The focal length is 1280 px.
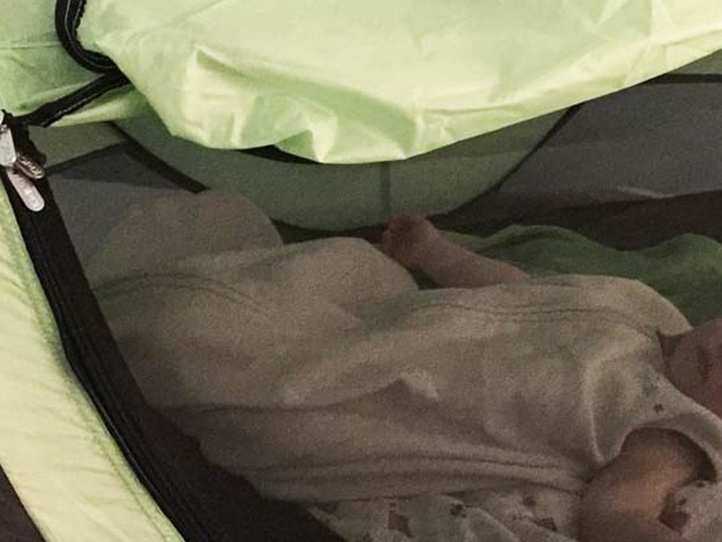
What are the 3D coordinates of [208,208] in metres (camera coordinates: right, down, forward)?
(-0.09, -0.04, 0.79)

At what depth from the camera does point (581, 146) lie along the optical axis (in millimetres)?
818

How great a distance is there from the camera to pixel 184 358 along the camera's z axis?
803 mm

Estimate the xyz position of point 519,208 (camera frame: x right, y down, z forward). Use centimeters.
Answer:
(10, -4, 81)

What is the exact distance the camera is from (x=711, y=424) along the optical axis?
803mm

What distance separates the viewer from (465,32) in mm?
712

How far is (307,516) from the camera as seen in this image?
83cm

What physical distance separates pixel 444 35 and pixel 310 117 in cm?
9

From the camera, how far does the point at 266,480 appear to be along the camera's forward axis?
82 centimetres

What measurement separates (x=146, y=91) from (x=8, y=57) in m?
0.12

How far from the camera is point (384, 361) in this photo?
31.6 inches

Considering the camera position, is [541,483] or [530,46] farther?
[541,483]

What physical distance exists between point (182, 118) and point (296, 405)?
215mm

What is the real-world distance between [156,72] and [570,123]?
274mm

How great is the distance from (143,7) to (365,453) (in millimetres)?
301

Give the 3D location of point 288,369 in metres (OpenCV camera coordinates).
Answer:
(-0.04, 0.06, 0.81)

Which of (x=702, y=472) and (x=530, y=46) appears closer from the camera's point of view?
(x=530, y=46)

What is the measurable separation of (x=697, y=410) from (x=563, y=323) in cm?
10

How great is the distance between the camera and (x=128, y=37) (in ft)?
2.31

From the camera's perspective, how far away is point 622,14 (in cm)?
70
